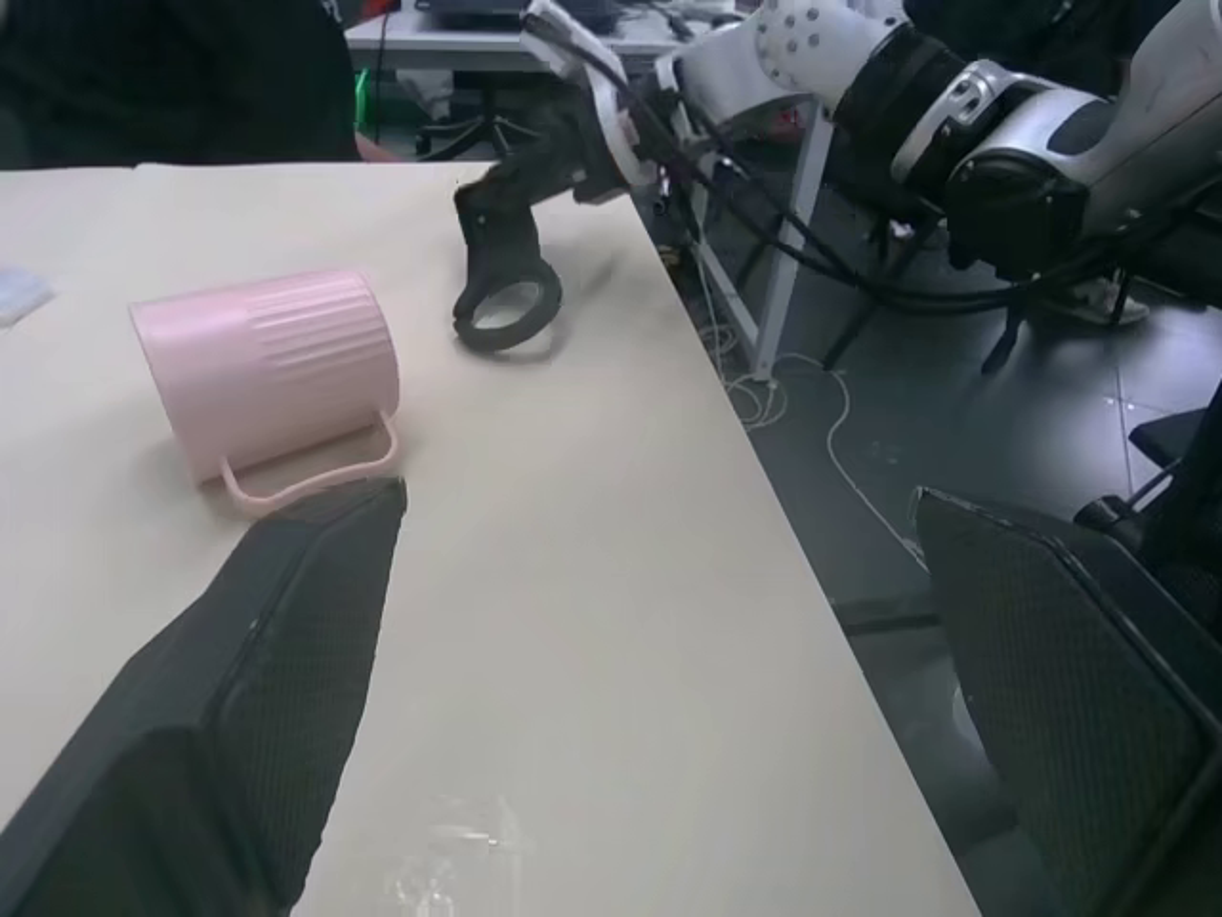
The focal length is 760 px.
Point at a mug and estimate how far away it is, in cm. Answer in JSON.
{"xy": [273, 367], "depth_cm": 33.5}
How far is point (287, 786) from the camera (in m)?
0.067
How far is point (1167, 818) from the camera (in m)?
0.060
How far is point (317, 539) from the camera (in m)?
0.075
